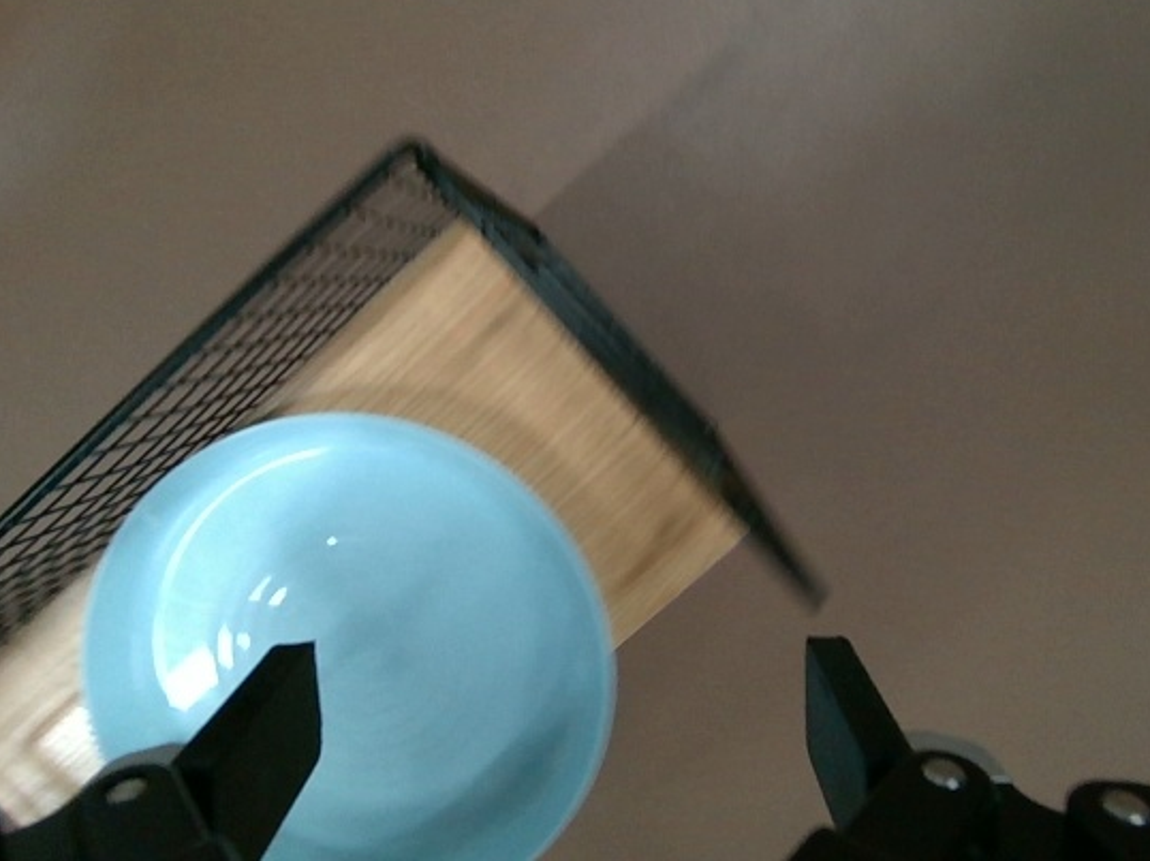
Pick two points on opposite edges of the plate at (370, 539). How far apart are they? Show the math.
Real size ≈ 17.7 cm
Opposite edges: (86, 637), (608, 637)
Apparent size = 608 − 86 = 522 px
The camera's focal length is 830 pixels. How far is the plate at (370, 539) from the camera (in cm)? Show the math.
Distance = focal length × real size ÷ apparent size = 830 × 17.7 ÷ 522 = 28.1 cm
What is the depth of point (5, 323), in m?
0.455
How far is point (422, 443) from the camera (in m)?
0.279
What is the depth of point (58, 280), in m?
0.452
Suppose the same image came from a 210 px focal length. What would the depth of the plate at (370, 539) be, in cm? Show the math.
Distance = focal length × real size ÷ apparent size = 210 × 17.7 ÷ 522 = 7.1 cm
